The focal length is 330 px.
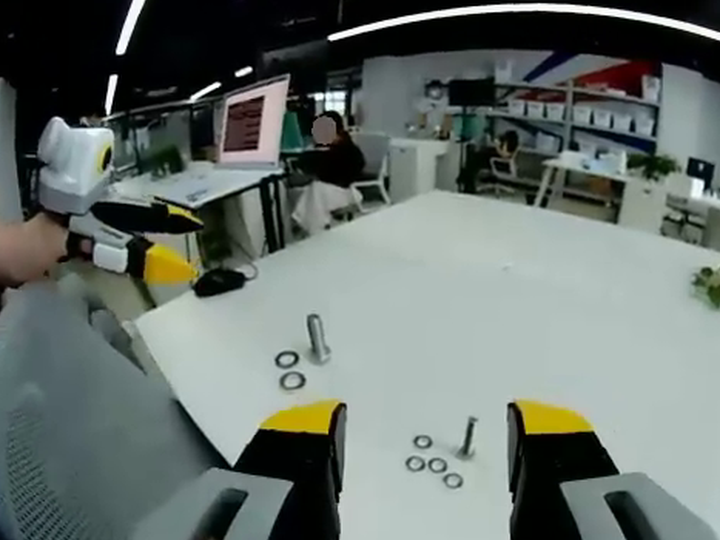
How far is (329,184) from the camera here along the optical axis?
2.484 meters

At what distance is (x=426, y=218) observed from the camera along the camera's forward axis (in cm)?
96.4

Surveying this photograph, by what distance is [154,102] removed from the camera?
4.294 meters

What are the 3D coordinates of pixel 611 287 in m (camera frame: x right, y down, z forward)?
(0.504, 0.041, 0.518)

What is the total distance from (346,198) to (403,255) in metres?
1.845

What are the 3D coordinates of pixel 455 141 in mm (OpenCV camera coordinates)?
(1260, -1760, 4057)

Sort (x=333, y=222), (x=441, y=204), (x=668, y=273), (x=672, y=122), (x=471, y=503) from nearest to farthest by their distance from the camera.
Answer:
(x=471, y=503) → (x=668, y=273) → (x=441, y=204) → (x=333, y=222) → (x=672, y=122)

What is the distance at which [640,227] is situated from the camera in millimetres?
2019

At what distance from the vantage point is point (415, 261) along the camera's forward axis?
68.9cm

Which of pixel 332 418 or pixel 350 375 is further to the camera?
pixel 350 375

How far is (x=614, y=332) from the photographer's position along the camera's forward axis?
1.307ft

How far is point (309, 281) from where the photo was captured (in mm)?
634

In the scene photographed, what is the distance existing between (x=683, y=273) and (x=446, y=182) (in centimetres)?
382.4

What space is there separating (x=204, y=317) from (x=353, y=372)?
0.302m

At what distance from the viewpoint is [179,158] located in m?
2.767

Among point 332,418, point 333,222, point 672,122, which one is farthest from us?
point 672,122

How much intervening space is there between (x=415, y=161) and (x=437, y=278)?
128.01 inches

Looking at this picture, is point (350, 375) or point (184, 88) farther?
point (184, 88)

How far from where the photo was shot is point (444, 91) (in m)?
5.129

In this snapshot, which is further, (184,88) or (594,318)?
(184,88)

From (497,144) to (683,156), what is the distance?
9.941ft

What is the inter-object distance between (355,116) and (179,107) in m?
3.666

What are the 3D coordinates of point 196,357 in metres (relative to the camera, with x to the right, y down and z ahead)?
(-0.248, 0.128, 0.432)
